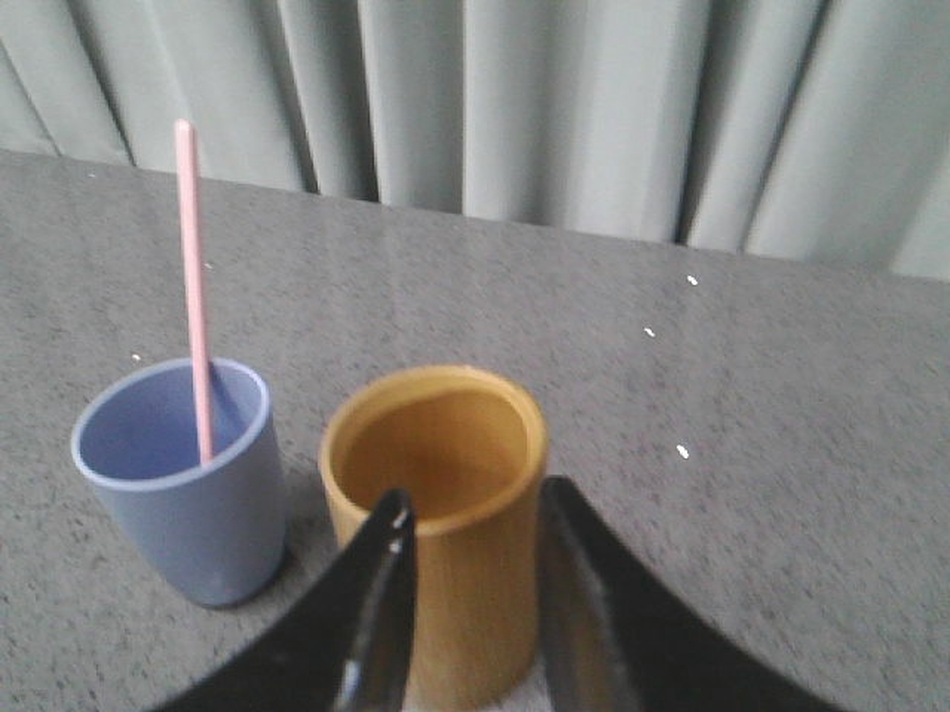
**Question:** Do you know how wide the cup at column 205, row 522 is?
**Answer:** Approximately 72 millimetres.

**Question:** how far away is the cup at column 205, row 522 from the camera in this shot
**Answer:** I'd say 297 millimetres.

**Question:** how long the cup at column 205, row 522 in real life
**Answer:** I'd guess 114 millimetres.

